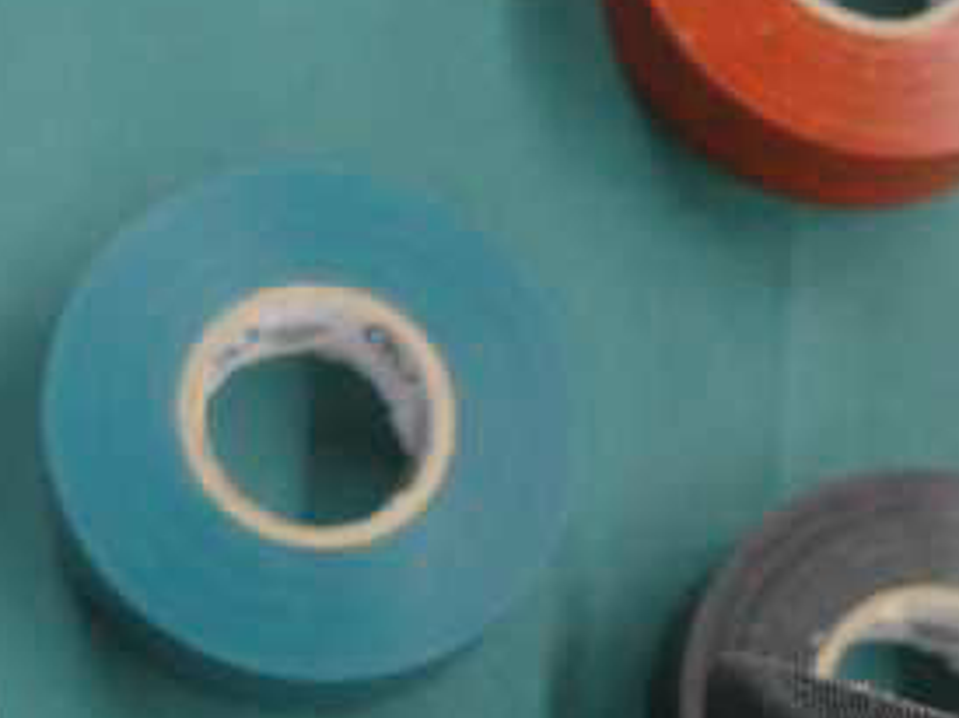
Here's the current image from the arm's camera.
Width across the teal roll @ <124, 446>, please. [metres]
Best guess: 0.070 m.

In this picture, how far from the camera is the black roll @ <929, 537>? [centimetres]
It's 29.8 cm away.

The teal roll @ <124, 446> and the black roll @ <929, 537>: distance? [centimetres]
10.8 cm or so.

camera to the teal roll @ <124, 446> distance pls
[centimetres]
I'd say 28.9 cm.

